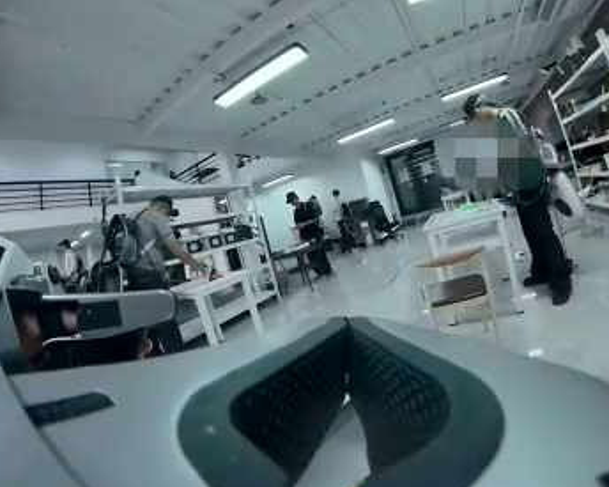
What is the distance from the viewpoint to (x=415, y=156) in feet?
14.932

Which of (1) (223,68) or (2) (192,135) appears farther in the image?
(2) (192,135)

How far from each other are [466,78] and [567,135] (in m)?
2.089

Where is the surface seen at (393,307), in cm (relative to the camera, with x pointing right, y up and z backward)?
(90.4, -68.0, -268.7)

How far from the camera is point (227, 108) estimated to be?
3.596m

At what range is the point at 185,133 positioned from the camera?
3.975 meters

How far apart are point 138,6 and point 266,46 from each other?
133.1cm

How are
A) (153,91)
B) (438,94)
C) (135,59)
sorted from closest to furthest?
(135,59) → (153,91) → (438,94)

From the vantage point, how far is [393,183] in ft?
16.082

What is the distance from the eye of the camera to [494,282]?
2200 mm

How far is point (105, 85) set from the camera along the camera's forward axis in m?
2.303

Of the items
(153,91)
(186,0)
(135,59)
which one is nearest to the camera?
(186,0)

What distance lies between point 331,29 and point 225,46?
112.1cm

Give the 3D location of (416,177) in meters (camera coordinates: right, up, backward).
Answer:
(2.105, 1.196, -4.620)

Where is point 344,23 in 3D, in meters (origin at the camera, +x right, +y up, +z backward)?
(0.352, 2.242, -2.162)

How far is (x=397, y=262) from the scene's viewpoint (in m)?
4.220

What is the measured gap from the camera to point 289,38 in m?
2.294

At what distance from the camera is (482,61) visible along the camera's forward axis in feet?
10.302

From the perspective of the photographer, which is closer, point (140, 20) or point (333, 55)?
point (140, 20)

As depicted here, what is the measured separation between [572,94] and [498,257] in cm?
271.8

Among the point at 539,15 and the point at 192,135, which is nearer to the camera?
the point at 539,15

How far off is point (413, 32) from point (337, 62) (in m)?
1.045

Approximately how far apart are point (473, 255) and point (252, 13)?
2.569 meters
